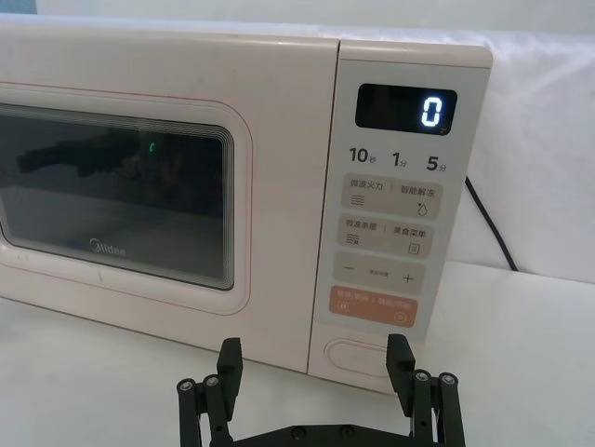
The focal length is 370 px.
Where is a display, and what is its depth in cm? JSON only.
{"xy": [387, 107], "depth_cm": 20.6}
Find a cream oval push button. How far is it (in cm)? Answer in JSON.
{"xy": [370, 193], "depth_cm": 22.6}
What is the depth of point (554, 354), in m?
0.35
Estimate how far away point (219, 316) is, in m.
0.29
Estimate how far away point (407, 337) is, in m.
0.26
